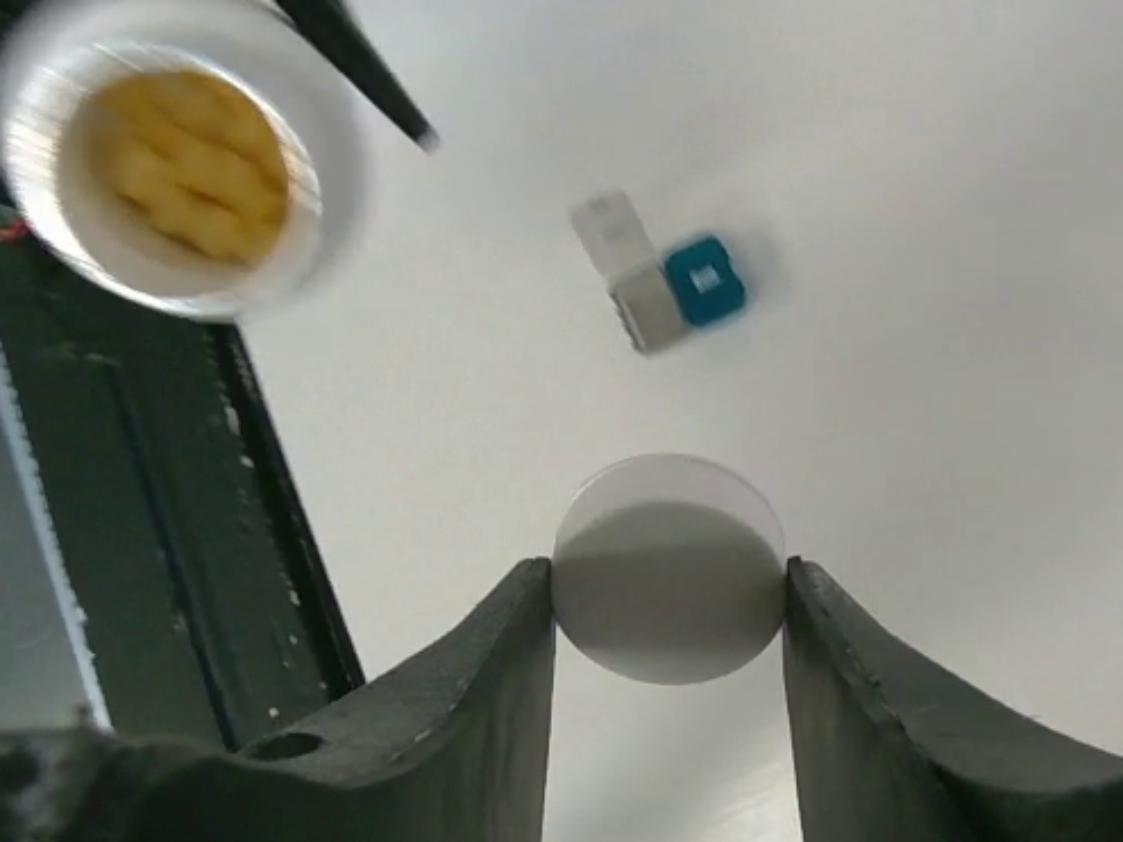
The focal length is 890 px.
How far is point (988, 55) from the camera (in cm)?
42.4
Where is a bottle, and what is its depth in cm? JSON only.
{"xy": [35, 51], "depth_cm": 11.4}
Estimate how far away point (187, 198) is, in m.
0.12
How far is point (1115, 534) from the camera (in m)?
0.40
